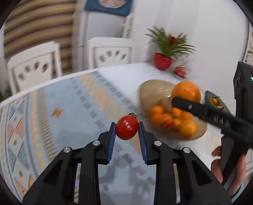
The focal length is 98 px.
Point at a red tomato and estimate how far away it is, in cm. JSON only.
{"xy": [127, 127], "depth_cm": 10.7}
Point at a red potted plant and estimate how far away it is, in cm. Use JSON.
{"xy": [163, 62], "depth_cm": 63.6}
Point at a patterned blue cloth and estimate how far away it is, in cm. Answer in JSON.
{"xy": [55, 120], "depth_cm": 22.5}
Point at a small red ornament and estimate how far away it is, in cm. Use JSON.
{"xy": [180, 73], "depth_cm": 61.9}
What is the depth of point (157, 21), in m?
0.529
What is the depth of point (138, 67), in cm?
62.9
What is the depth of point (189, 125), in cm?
22.3
